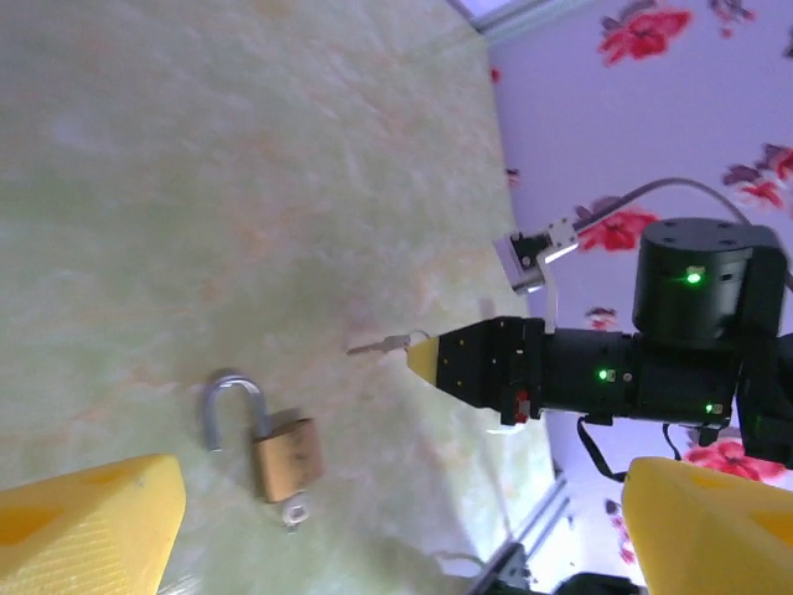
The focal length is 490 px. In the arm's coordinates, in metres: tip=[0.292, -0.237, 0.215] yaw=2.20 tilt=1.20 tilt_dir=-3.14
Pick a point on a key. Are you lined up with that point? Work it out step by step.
Key: at (382, 345)
Going straight down, the gripper lands at: (6, 454)
Gap right in the image ≈ 0.255 m
Gap up in the image ≈ 0.100 m
Image right, in the arm's axes = (cos(yaw), sin(yaw)) = (cos(2.20), sin(2.20)) = (-0.589, 0.808)
Image up, in the arm's axes = (-sin(yaw), cos(yaw)) = (-0.808, -0.589)
Move = gap right · image right + gap up · image up = 0.255 · (-0.589, 0.808) + 0.100 · (-0.808, -0.589) = (-0.231, 0.147) m
Target = tip + move = (0.292, -0.237) + (-0.231, 0.147) = (0.061, -0.090) m
Distance to move = √((-0.231)² + 0.147²) = 0.274 m
Lined up (within 0.02 m)? 0.274 ≥ 0.02, so no
